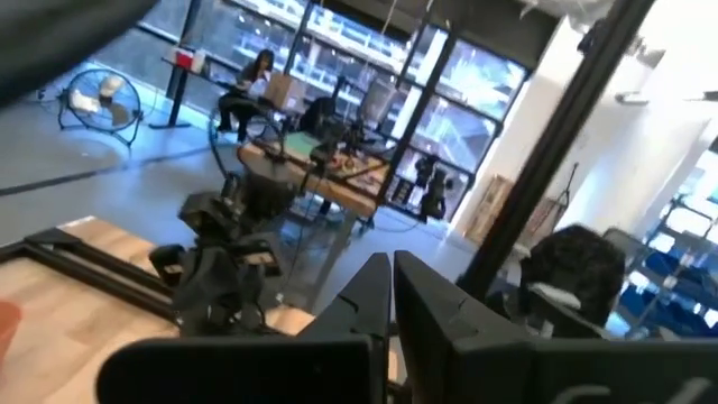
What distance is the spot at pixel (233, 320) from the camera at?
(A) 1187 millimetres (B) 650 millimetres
(B) 650 millimetres

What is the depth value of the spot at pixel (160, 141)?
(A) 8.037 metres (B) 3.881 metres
(B) 3.881 metres

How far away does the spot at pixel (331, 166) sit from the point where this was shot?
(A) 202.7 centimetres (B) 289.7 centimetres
(A) 202.7 centimetres

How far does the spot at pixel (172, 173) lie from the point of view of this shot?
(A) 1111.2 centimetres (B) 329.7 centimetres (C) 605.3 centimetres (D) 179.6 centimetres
(B) 329.7 centimetres

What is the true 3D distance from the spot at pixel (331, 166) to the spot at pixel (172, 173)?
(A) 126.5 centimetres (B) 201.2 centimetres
(B) 201.2 centimetres

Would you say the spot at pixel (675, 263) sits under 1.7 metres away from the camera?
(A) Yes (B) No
(B) No

